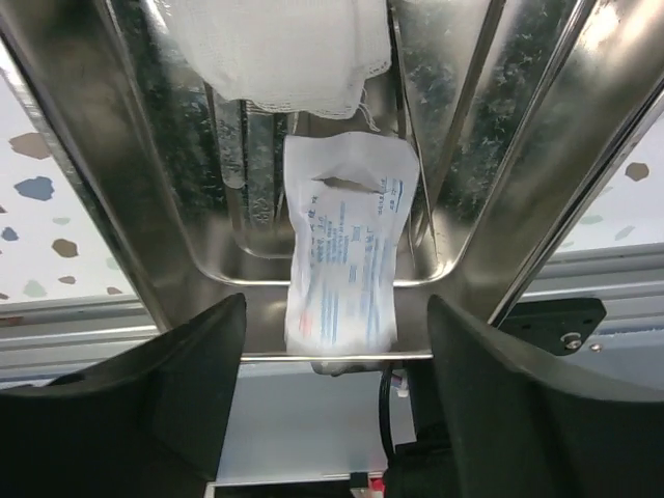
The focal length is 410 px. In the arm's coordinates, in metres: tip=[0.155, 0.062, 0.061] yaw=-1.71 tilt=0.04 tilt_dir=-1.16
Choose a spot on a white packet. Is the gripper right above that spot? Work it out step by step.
White packet: at (347, 223)
Spot straight below the gripper: (334, 241)
Gap right in the image ≈ 0.005 m
Gap up in the image ≈ 0.009 m
Image right, in the arm's axes = (cos(yaw), sin(yaw)) = (cos(-1.71), sin(-1.71)) = (-0.139, -0.990)
Image up, in the arm's axes = (-sin(yaw), cos(yaw)) = (0.990, -0.139)
Move = gap right × image right + gap up × image up = 0.005 × (-0.139, -0.990) + 0.009 × (0.990, -0.139) = (0.008, -0.006) m
Target = tip + move = (0.155, 0.062) + (0.008, -0.006) = (0.163, 0.056) m
Distance to move = √(0.008² + (-0.006)²) = 0.010 m
Lined up (within 0.02 m)? 0.010 < 0.02, so yes
